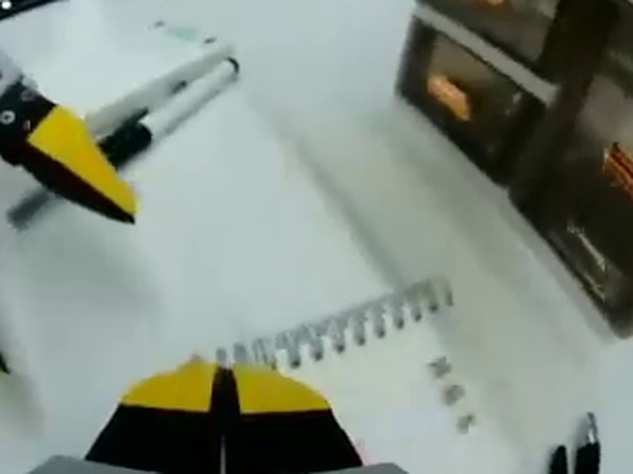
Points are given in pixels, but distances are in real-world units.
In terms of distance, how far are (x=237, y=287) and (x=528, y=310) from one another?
14.0cm

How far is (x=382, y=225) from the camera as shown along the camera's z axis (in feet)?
0.647

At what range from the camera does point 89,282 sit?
146mm

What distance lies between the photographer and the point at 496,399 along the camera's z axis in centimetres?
14.5

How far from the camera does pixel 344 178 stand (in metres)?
0.214

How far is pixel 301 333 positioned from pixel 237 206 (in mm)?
71

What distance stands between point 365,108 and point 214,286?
0.554 feet

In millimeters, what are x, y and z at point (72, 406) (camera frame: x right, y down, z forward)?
(-81, 64, 114)

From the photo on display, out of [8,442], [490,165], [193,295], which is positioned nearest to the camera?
[8,442]

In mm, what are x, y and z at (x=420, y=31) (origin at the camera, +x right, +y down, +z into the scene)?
(72, -126, 225)

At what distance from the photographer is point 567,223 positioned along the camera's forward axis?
0.597ft

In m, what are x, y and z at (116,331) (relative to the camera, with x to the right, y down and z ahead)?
(-0.074, 0.038, 0.136)

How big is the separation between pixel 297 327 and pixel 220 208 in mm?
70

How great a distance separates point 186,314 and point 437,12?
21.4 centimetres

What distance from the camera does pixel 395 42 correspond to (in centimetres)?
36.0

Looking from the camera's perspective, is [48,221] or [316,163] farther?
[316,163]

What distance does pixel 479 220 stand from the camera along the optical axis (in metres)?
0.212

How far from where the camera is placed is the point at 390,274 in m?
0.178

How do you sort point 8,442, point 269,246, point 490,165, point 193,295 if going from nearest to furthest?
point 8,442, point 193,295, point 269,246, point 490,165

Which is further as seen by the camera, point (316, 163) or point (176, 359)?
point (316, 163)

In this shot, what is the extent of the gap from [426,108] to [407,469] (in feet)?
0.687

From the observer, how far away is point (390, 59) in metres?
0.328

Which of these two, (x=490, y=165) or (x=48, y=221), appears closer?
(x=48, y=221)
